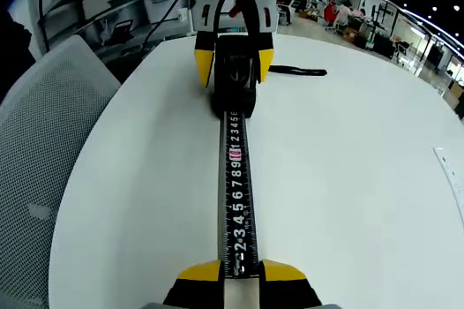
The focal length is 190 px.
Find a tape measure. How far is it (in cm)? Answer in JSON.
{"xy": [239, 249], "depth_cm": 11.7}
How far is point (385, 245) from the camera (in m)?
0.133
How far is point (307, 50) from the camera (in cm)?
37.0
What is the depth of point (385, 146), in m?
0.203
